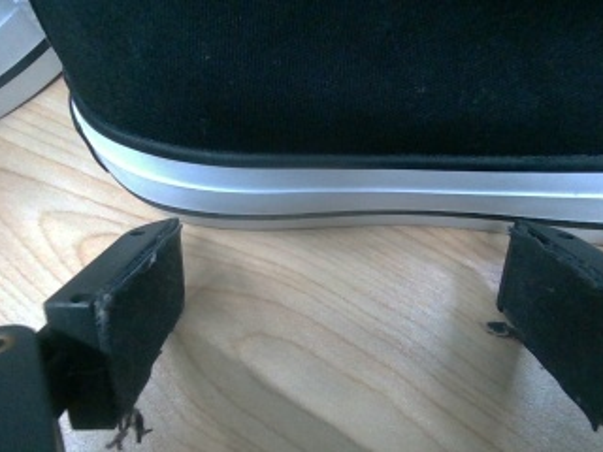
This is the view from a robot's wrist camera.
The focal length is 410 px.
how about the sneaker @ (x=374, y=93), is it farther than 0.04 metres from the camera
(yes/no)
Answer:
yes
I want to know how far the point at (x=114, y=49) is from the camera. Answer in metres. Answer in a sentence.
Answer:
Seen from the camera, the point at (x=114, y=49) lies at a depth of 0.07 metres.
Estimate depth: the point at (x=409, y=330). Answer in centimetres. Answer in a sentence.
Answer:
Seen from the camera, the point at (x=409, y=330) lies at a depth of 10 centimetres.
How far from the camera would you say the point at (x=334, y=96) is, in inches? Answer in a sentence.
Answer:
The z-distance from the camera to the point at (x=334, y=96) is 3 inches.
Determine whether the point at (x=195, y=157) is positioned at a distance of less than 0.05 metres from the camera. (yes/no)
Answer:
no
